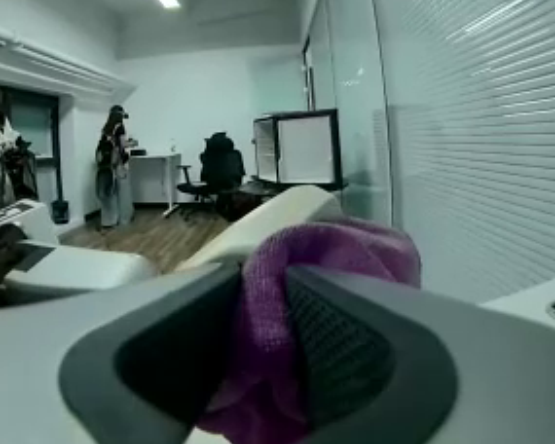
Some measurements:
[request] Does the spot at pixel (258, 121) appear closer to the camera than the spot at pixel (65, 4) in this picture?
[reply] yes
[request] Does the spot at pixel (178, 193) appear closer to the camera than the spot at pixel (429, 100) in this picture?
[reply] no
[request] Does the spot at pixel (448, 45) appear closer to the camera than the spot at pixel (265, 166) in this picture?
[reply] yes
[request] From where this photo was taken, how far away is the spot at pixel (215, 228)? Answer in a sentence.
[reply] The distance between the lens and the spot at pixel (215, 228) is 12.1 feet.
